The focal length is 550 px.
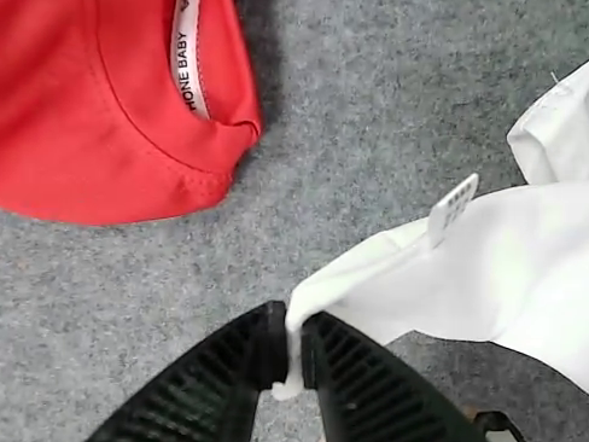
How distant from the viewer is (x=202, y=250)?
223mm

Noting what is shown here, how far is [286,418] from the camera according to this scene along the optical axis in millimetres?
239

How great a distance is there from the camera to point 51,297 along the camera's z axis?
23.6 centimetres

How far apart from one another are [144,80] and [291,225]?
0.076 meters

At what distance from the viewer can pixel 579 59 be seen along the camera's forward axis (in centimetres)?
19.1

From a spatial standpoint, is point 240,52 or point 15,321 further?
point 15,321

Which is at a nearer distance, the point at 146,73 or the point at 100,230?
the point at 146,73

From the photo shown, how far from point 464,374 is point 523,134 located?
0.101 metres

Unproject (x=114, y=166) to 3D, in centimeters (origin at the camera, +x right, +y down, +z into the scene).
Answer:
(-6.2, -1.9, 19.2)

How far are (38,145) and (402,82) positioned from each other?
13.0 centimetres

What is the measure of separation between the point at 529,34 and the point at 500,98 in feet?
0.077

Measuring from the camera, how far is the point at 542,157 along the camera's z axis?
0.615 ft

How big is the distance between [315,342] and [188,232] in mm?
118

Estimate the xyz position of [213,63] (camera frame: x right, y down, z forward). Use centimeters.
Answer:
(-2.8, -5.4, 18.9)

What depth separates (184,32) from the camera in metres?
0.188

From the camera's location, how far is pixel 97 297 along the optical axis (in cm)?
23.3

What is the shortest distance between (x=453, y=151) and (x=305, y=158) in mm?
56

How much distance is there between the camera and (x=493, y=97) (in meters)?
0.197

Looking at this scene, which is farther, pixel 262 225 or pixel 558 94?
pixel 262 225

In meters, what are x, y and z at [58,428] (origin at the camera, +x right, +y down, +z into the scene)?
(-0.106, 0.093, 0.252)

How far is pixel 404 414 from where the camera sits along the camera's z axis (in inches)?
3.56
